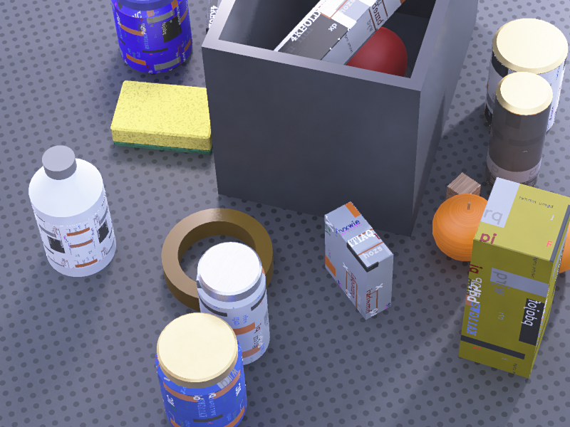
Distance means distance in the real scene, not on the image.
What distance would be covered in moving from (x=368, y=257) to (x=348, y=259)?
3.2 cm

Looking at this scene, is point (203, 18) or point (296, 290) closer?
point (296, 290)

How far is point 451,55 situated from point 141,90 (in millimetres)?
326

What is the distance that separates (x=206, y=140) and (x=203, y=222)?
10.3cm

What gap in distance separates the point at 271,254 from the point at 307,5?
0.352 metres

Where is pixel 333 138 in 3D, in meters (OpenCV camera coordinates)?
(0.045, -0.069, 1.347)

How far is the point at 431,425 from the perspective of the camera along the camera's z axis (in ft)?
4.311

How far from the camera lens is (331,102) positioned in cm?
130.6

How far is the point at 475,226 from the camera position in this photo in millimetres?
1373

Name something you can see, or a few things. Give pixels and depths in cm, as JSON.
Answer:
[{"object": "jar", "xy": [201, 372], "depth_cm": 123.0}, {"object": "box", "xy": [513, 276], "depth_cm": 122.0}]

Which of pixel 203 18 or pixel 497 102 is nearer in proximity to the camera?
pixel 497 102

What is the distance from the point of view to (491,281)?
4.061ft

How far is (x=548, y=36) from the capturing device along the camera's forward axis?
4.719 feet

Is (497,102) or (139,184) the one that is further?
(139,184)

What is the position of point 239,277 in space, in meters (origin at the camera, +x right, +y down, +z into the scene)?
(-0.040, 0.055, 1.265)

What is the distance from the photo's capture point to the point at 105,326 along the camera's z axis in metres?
1.387

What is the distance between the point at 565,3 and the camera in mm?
1614

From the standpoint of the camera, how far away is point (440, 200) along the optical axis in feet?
4.795
